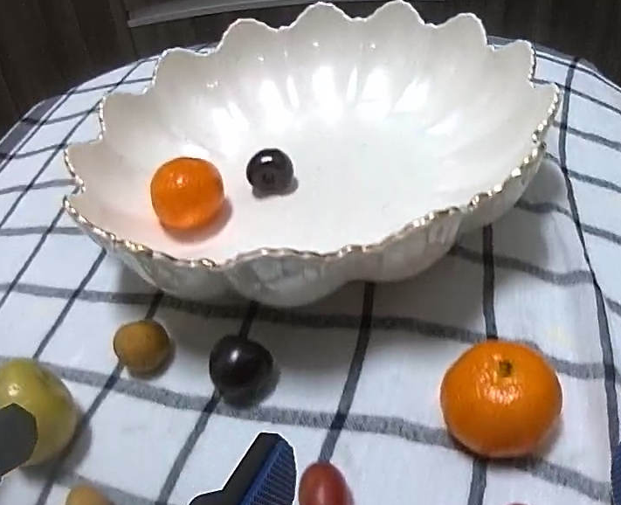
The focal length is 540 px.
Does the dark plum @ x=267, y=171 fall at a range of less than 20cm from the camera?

Nope.

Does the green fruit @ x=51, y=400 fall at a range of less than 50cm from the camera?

Yep.

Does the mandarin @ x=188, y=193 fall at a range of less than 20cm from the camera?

Nope.

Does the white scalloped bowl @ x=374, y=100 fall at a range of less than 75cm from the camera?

Yep.

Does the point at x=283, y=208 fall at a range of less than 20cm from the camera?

Nope.

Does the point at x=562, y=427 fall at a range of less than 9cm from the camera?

Nope.

